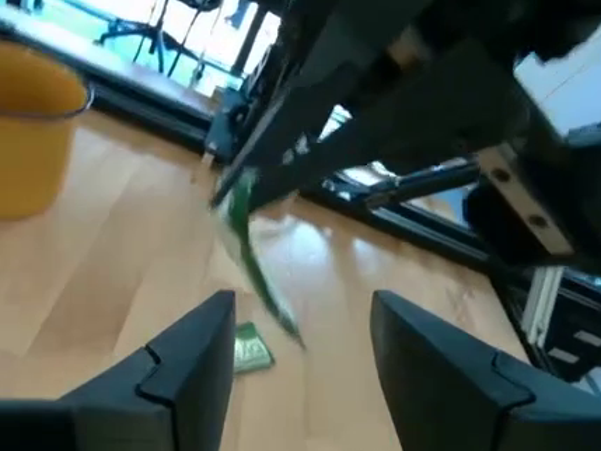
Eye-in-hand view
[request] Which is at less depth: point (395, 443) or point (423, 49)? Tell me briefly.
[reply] Point (423, 49).
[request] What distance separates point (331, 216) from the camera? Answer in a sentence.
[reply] It's 56.5 cm away.
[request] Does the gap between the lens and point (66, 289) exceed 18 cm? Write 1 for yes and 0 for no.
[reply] 1
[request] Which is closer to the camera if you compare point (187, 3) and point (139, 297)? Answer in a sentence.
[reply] Point (139, 297) is nearer.
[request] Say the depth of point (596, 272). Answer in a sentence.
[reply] It's roughly 16.0 cm from the lens.
